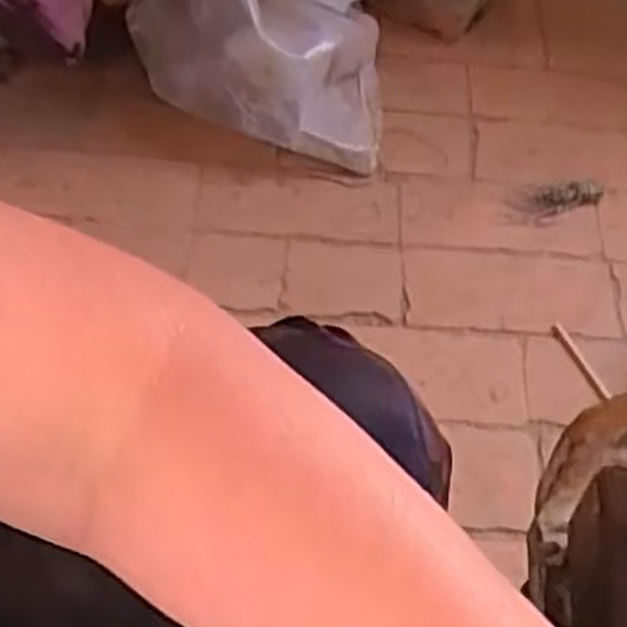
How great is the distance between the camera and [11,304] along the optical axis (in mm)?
270

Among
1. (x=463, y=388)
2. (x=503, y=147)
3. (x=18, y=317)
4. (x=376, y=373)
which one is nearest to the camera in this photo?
(x=18, y=317)

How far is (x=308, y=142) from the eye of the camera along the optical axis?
1058mm

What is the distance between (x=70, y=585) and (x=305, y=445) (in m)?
0.146

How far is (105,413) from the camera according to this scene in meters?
0.280

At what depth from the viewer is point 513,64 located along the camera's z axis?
1227 mm

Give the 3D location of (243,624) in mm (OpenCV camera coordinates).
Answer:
(-21, 94, 293)

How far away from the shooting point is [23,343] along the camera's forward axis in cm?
27.0

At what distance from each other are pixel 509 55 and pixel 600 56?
0.417 feet

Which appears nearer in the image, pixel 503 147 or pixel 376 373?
pixel 376 373

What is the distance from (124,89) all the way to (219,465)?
875 mm

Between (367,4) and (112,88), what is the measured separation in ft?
1.059

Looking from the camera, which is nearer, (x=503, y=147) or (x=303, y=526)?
(x=303, y=526)

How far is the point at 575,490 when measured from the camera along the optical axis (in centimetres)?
40.0

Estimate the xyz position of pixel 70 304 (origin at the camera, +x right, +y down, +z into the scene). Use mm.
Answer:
(-71, -3, 280)

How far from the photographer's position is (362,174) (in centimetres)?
106.9

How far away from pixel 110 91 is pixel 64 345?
87.0 cm

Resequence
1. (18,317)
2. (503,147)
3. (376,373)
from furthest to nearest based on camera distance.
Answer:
1. (503,147)
2. (376,373)
3. (18,317)

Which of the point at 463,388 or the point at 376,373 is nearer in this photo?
the point at 376,373

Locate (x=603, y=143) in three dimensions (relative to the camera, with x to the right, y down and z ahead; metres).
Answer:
(0.366, -0.214, 1.166)

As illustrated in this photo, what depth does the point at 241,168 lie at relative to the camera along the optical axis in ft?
3.496

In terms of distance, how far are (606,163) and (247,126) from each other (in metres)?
0.438

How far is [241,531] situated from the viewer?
0.938 feet
